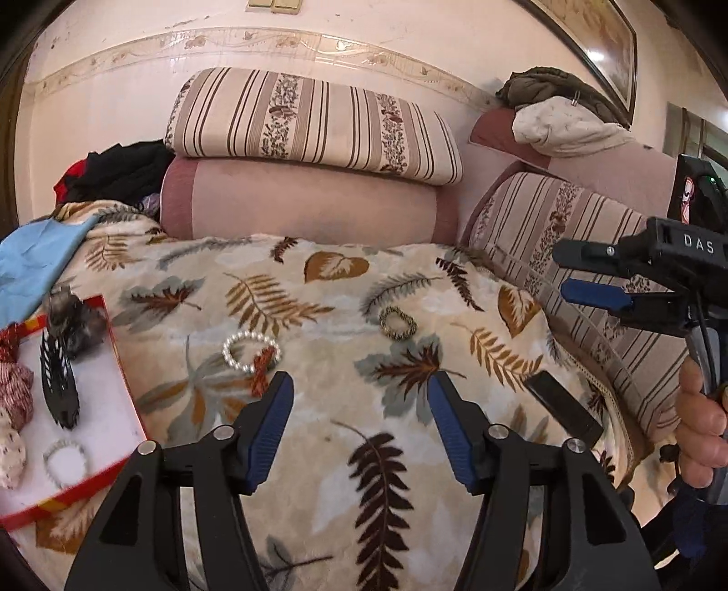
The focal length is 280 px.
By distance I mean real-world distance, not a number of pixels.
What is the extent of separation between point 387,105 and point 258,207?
0.445 meters

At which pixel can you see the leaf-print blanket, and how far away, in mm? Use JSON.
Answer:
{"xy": [319, 437], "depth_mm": 247}

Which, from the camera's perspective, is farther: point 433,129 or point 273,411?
point 433,129

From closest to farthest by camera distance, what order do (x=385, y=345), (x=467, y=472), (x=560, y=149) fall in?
(x=467, y=472) → (x=385, y=345) → (x=560, y=149)

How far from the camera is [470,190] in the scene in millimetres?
761

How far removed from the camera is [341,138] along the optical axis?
53.7cm

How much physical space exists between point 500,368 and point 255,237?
0.554 metres

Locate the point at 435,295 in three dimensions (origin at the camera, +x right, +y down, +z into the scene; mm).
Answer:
(139, -18, 520)

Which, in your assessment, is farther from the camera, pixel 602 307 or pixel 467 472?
pixel 602 307

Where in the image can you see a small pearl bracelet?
(66,459)

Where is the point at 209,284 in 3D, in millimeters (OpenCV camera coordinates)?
(-241, -33, 396)

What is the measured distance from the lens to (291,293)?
0.426m

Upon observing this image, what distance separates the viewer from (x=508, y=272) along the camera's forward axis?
653mm

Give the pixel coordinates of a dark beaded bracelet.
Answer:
[398,322]

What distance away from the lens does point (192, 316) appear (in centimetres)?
32.6

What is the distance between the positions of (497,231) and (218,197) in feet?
2.333

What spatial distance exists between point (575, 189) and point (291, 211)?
2.223 feet

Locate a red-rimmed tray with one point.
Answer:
(98,402)

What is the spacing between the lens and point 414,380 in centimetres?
34.3

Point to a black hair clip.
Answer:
[59,387]

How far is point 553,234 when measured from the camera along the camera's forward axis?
531 millimetres

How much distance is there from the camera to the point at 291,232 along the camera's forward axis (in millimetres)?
623
